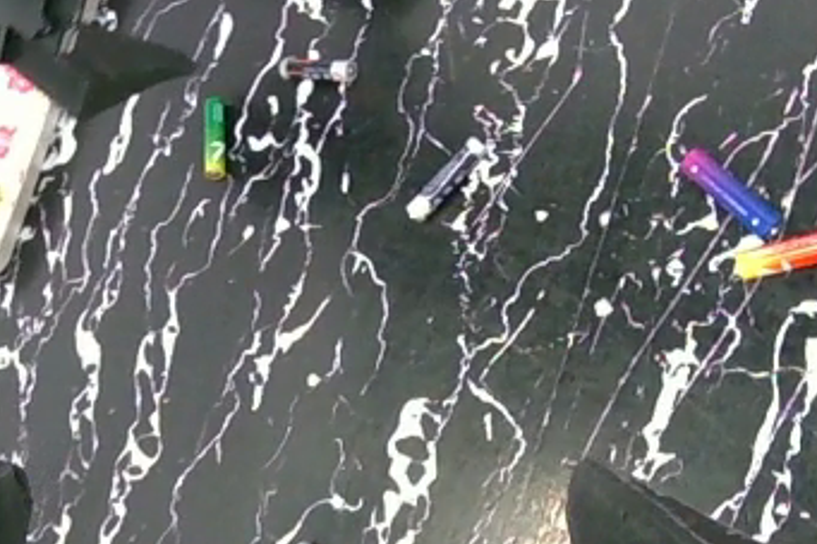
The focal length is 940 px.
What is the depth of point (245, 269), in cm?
47.2
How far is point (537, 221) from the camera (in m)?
0.386
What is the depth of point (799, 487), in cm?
31.2
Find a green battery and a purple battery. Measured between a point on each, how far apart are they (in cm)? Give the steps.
Green battery: at (216, 137), depth: about 49.0 cm
Purple battery: at (729, 192), depth: about 33.5 cm
Offset in the image plane: about 20.7 cm
Depth offset = 49.0 - 33.5 = 15.5 cm
Total distance = sqrt(offset in the image plane^2 + depth offset^2) = sqrt(20.7^2 + 15.5^2) = 25.9 cm
